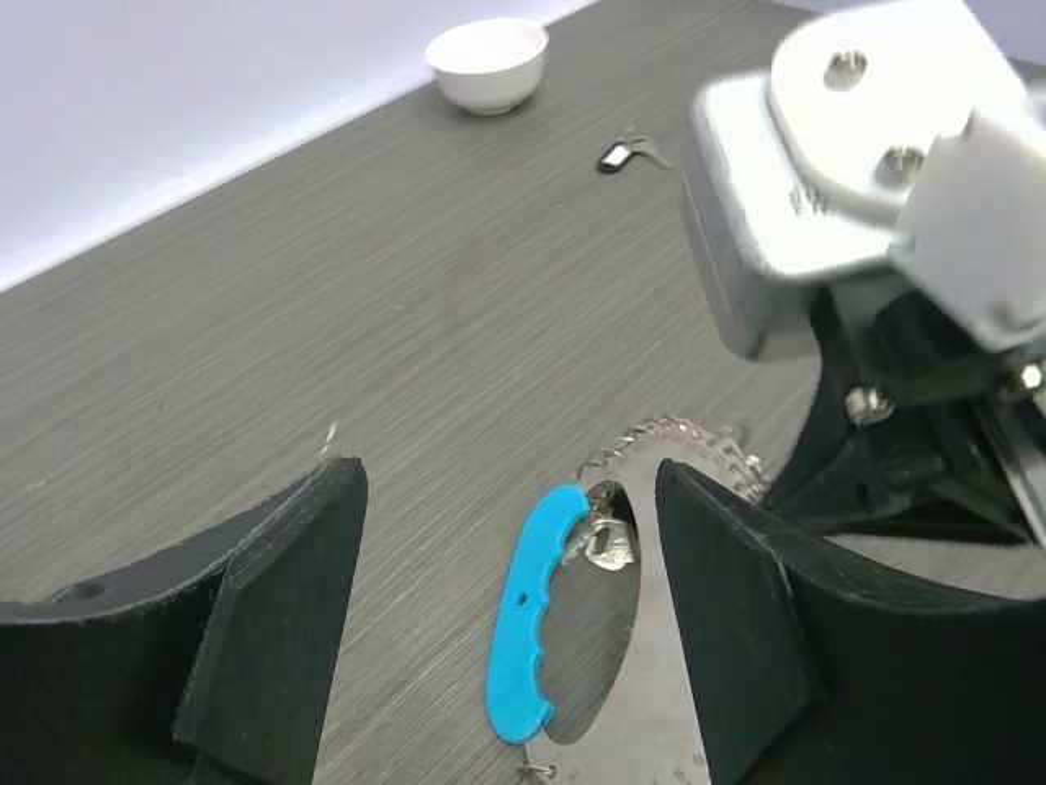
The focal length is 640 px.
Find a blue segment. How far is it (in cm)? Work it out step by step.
Position in the image: (517, 707)
Endpoints: (511, 741), (556, 488)
Apparent span = √((556 − 511)² + (741 − 488)²) = 257 px
Physical span ≈ 11.3 cm
Distance from the camera = focal length × physical span ÷ apparent span = 640 × 11.3 ÷ 257 = 28.1 cm
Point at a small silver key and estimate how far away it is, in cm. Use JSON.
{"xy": [641, 146], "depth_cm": 53.9}
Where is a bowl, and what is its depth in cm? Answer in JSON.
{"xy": [496, 77], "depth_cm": 55.3}
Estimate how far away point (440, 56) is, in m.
0.600
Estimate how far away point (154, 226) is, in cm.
54.5
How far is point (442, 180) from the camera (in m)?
0.540
